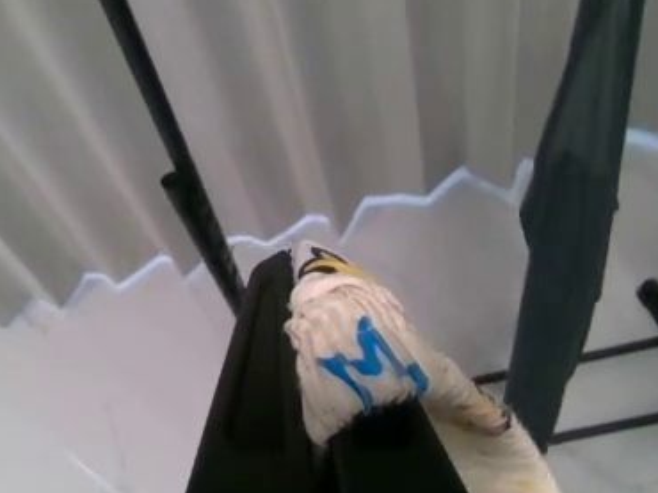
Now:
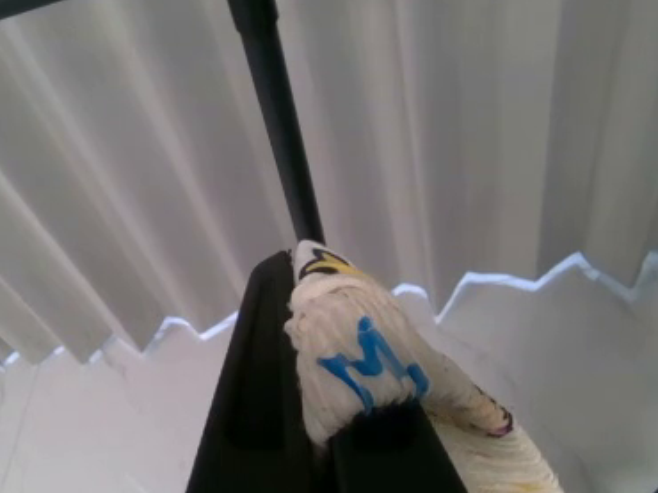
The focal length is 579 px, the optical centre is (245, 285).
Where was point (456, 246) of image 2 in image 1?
[351, 175]
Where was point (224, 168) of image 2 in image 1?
[118, 105]
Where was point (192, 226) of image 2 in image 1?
[96, 171]
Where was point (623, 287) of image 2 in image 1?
[503, 190]
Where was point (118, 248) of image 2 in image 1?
[25, 202]
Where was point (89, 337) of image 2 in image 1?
[10, 301]
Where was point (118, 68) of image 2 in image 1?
out of view
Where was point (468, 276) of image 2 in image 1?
[366, 200]
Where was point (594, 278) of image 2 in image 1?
[480, 187]
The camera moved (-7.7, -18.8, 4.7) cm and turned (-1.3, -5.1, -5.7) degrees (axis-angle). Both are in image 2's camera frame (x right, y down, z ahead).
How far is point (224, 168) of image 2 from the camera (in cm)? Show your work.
Match in image 1: (118, 105)
Lens distortion: small
With the camera's turn undone = (118, 105) rotated by (1.3, 5.1, 5.7) degrees = (189, 84)
Disparity in y = 84 − 168 = -84 px
Pixels from centre = 84 − 285 = -201 px
Depth = (focal length × move down − pixels from centre × move ahead) / disparity = (579 × (-18.8) − (-201) × 4.7) / (-84) = (-10885.2 − (-944.7)) / (-84) = -9940.5 / (-84) = 118.3 cm
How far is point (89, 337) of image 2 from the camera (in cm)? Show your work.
Match in image 1: (10, 301)
Lens distortion: small
With the camera's turn undone = (10, 301) rotated by (1.3, 5.1, 5.7) degrees = (68, 267)
Disparity in y = 267 − 337 = -70 px
Pixels from centre = 267 − 285 = -18 px
Depth = (focal length × move down − pixels from centre × move ahead) / disparity = (579 × (-18.8) − (-18) × 4.7) / (-70) = (-10885.2 − (-84.6)) / (-70) = -10800.6 / (-70) = 154.3 cm
